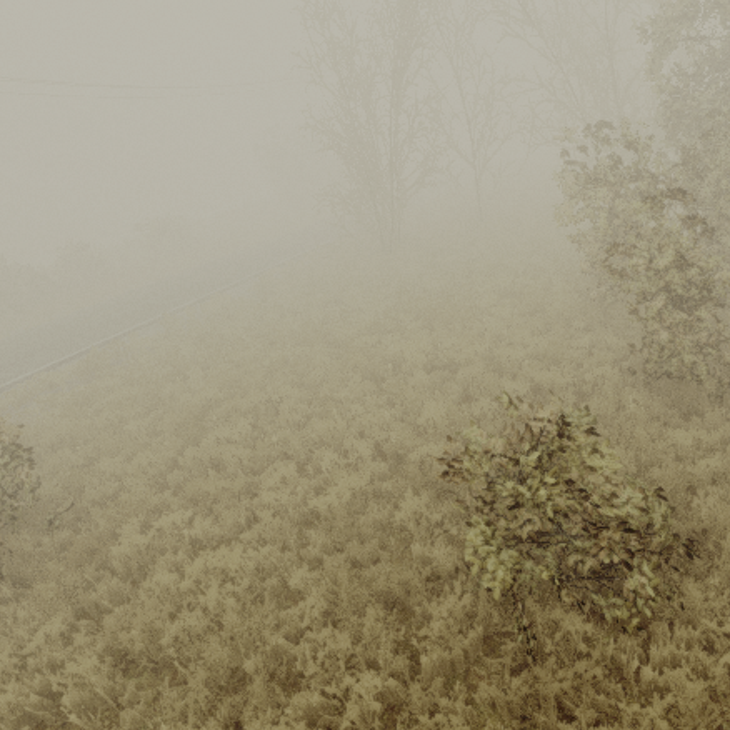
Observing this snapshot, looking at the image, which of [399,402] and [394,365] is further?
[394,365]

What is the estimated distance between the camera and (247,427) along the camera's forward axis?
1014cm

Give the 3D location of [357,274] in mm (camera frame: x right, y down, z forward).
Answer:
(-193, -3390, 19866)

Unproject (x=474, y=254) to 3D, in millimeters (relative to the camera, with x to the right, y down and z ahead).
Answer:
(4116, -4150, 19417)

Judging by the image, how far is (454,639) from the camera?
5.10m

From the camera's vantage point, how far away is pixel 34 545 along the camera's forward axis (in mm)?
8815

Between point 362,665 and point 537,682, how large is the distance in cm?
163

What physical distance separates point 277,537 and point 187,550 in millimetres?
1199

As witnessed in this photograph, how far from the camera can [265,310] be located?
1758 cm

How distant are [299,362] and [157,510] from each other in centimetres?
440

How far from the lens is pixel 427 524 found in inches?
265

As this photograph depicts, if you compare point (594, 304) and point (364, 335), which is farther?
point (364, 335)

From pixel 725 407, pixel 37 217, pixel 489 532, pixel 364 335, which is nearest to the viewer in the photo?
pixel 489 532

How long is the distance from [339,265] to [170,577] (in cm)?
1805

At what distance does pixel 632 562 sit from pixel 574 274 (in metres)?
11.6

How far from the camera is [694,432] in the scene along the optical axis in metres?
6.63

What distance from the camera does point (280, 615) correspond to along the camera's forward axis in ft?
20.2

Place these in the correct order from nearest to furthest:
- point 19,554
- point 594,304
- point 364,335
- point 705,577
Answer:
point 705,577, point 19,554, point 594,304, point 364,335

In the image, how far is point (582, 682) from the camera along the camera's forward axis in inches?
171

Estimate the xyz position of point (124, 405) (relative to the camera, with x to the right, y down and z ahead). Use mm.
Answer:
(-5254, 883, 12654)

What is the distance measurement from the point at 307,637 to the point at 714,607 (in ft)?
13.7

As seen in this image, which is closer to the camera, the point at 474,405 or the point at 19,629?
the point at 19,629
